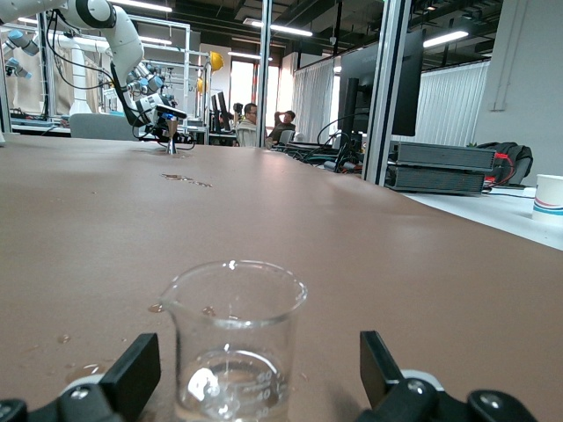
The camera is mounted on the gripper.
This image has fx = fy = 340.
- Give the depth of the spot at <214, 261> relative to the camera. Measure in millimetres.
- 298 mm
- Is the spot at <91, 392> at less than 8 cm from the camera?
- no
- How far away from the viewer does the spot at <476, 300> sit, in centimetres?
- 26.8 cm
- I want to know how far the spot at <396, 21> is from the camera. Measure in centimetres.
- 68.7 cm
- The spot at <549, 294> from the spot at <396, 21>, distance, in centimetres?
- 60.9 cm
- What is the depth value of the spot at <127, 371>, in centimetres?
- 11.7 cm
